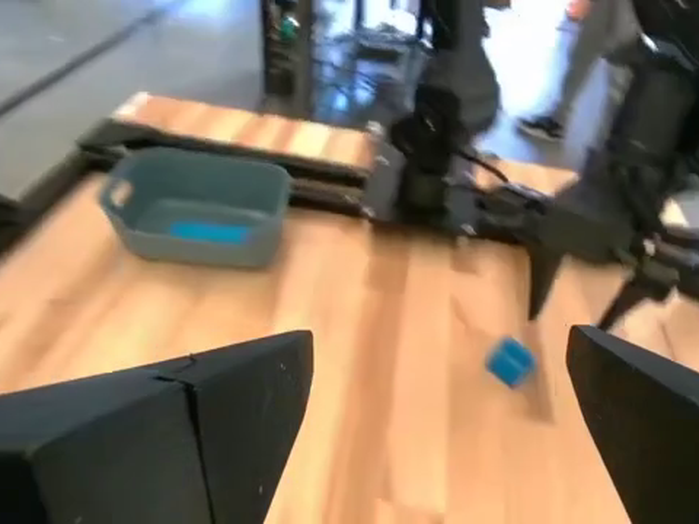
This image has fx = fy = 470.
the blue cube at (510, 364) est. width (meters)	0.03
